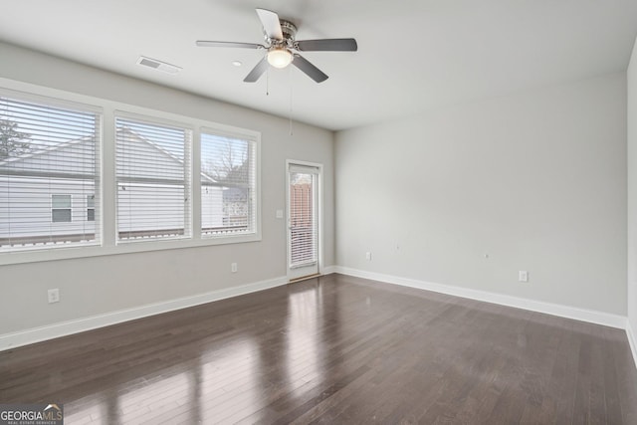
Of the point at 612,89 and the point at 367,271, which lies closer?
the point at 612,89

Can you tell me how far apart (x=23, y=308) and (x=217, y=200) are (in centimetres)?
230

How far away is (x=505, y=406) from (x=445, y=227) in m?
2.96

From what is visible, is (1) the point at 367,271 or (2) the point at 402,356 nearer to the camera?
(2) the point at 402,356

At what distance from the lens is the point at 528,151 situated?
396cm

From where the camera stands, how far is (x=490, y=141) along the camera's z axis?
4277mm

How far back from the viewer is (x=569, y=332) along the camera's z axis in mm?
3289

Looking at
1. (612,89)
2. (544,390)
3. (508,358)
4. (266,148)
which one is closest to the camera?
(544,390)

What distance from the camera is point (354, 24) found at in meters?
2.55

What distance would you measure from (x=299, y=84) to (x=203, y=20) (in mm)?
1430

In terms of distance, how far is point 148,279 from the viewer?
377 cm

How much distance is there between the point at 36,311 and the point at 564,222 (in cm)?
579

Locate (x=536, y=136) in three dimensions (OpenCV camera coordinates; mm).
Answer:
(2729, -945, 3898)

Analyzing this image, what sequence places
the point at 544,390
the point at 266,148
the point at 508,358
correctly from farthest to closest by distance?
the point at 266,148 → the point at 508,358 → the point at 544,390

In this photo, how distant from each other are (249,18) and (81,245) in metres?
2.84

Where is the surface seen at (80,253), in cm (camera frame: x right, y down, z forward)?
(-249, 43, 326)

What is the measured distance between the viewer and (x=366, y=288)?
502 cm

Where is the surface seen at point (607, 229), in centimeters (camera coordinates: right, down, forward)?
(321, 19, 347)

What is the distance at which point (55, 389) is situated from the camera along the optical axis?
2.25 m

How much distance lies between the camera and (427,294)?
4.69m

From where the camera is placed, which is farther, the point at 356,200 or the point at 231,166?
the point at 356,200

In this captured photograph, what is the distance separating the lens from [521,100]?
4.00 meters

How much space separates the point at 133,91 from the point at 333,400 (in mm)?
3828
